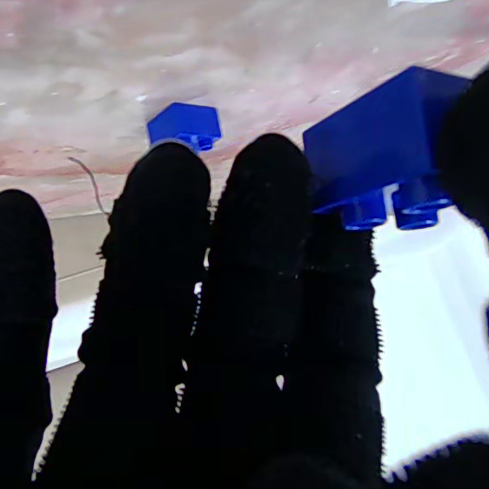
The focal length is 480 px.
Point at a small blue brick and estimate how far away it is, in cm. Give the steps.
Pixel: (188, 122)
Opposite edges: (148, 122), (220, 131)
Size in pixels = √((220 - 148)² + (131 - 122)²) = 73 px
Actual size ≈ 4.3 cm
Depth = focal length × actual size / size in pixels = 480 × 4.3 / 73 = 28.3 cm
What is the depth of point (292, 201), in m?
0.10
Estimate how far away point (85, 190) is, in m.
0.41
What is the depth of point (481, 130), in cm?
8.0
